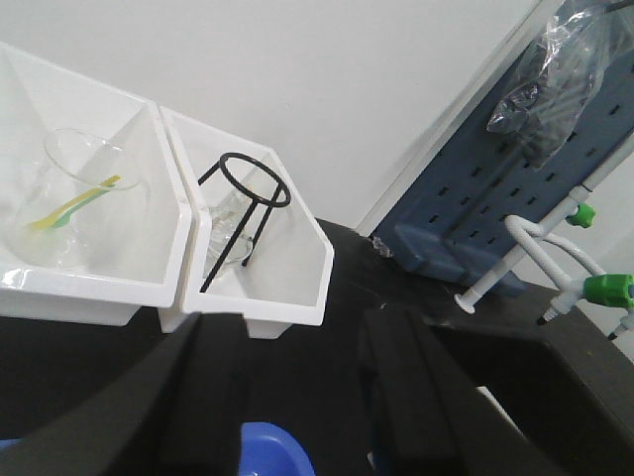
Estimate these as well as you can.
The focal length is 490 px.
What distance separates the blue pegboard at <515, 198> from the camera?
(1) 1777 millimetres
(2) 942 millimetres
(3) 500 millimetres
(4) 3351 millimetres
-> 2
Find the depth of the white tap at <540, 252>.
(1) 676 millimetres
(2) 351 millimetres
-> 1
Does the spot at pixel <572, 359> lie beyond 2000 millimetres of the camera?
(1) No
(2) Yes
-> 1
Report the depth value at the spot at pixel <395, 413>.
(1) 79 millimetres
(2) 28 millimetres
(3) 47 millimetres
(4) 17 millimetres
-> 1
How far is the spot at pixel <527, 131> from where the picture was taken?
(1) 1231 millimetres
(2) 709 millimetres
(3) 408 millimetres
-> 2
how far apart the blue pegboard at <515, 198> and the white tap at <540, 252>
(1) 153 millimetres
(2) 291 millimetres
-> 2
